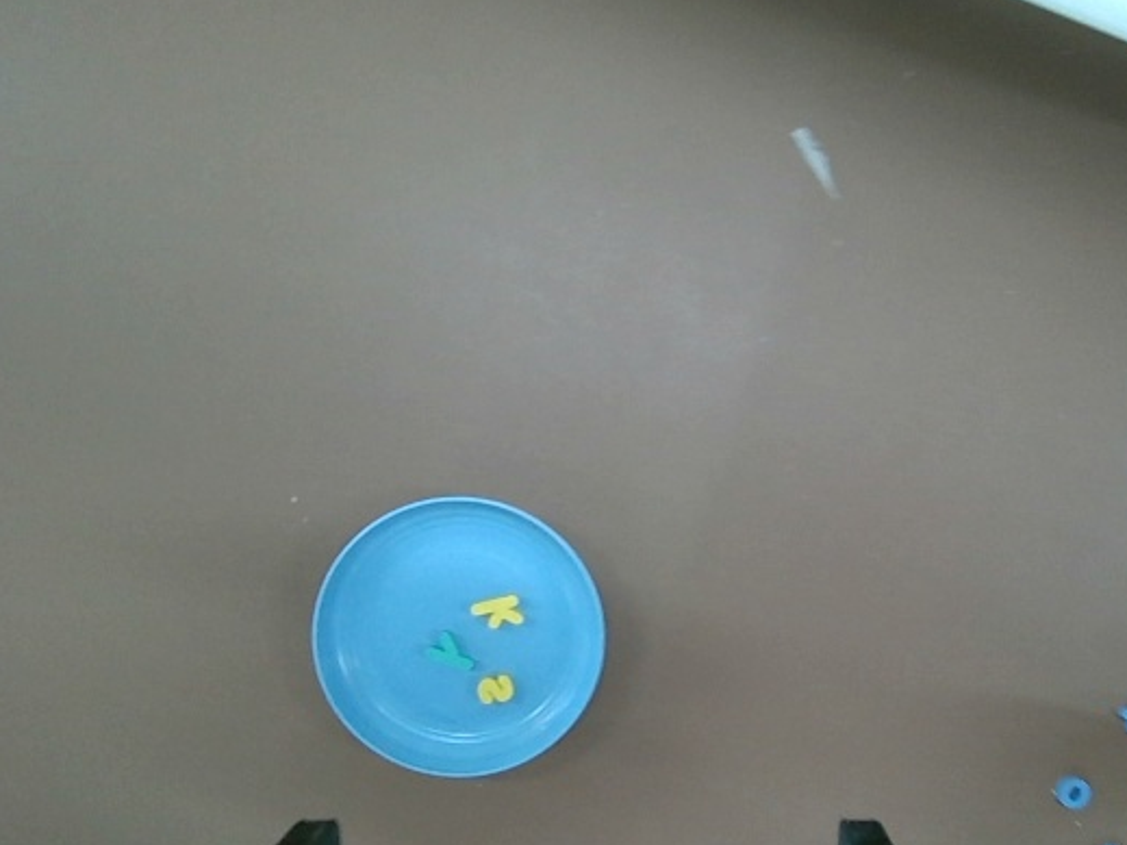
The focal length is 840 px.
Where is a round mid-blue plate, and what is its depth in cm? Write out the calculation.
Location: (409, 663)
Opposite edges: (313, 637), (604, 637)
Span in pixels = 604 - 313 = 291 px
Physical span: about 19.9 cm
Distance from the camera = focal length * physical span / span in pixels = 840 * 19.9 / 291 = 57.4 cm
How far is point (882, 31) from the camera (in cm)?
57.4
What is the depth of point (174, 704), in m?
0.59
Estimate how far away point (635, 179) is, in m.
0.57
